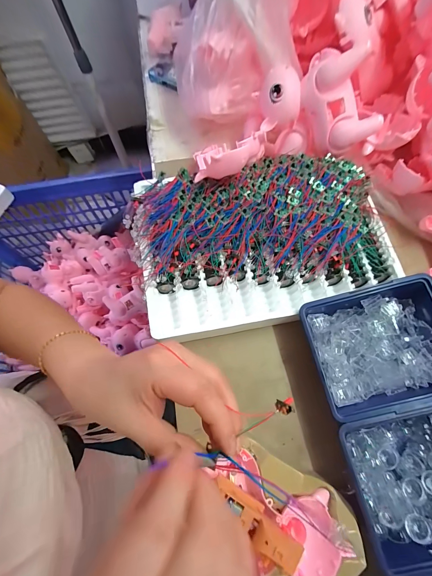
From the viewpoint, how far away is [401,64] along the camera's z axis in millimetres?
458

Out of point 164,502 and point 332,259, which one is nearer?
point 164,502

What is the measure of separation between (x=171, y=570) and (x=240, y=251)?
32.1 centimetres

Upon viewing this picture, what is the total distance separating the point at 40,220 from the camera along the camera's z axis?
1009mm

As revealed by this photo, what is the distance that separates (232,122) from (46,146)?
1.237 metres

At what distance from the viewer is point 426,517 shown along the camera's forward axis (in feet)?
0.727

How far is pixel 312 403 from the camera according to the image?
317 mm

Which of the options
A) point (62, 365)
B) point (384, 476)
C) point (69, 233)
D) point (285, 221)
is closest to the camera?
point (62, 365)

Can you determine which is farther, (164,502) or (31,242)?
(31,242)

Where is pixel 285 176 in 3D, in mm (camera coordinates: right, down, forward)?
(106, -151, 395)

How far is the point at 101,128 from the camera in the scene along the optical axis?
1454 millimetres

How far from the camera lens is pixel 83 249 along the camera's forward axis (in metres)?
1.001

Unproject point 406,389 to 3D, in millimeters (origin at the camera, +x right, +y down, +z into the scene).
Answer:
(231, 125, 275)

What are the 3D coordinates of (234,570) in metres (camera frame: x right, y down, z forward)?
(0.009, 0.126, 0.096)

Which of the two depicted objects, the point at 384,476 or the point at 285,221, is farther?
the point at 285,221

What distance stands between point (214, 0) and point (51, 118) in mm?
1293

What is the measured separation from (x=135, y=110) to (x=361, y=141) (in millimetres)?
1347

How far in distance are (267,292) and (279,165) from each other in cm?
18.3

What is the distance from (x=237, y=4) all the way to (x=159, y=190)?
25.3 cm

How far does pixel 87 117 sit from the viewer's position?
1413 millimetres

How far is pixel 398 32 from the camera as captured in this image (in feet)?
1.417

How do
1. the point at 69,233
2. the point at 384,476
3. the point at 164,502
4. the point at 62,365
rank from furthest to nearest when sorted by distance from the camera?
1. the point at 69,233
2. the point at 384,476
3. the point at 62,365
4. the point at 164,502

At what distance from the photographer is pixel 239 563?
0.099 meters
